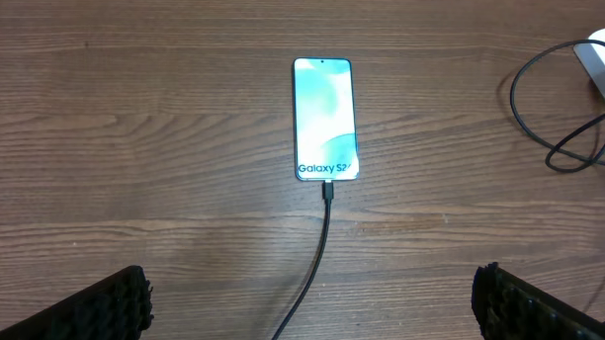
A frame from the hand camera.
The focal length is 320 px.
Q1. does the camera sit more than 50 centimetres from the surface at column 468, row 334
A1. no

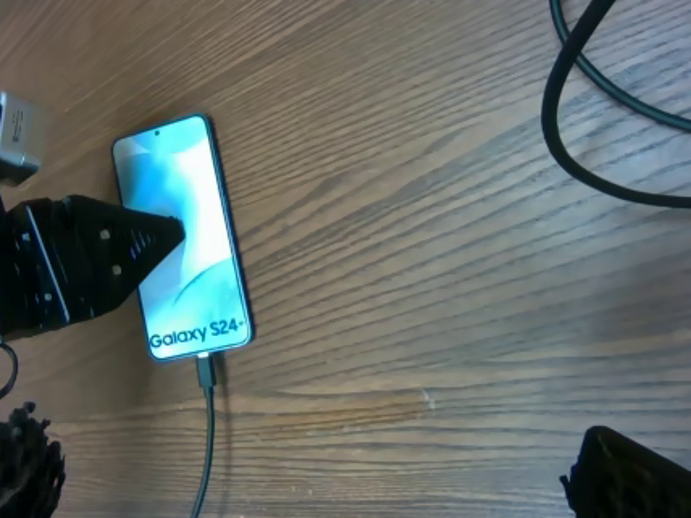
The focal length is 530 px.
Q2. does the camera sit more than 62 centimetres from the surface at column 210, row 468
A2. no

